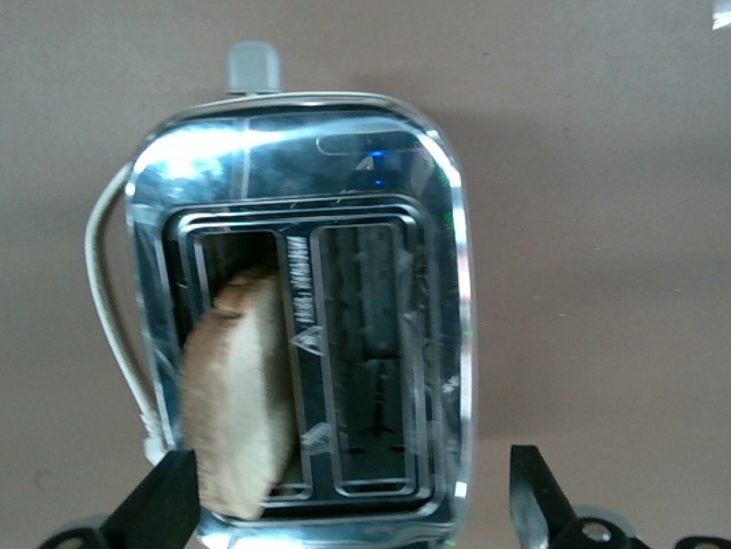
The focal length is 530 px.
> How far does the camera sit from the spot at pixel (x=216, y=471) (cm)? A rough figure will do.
22
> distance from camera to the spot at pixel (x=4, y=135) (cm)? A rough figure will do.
41
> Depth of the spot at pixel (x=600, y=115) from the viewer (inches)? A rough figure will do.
15
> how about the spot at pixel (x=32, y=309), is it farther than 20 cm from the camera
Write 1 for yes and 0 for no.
1
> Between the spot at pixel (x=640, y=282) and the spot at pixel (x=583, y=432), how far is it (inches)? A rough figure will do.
6
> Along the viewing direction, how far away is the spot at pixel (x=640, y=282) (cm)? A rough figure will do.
42
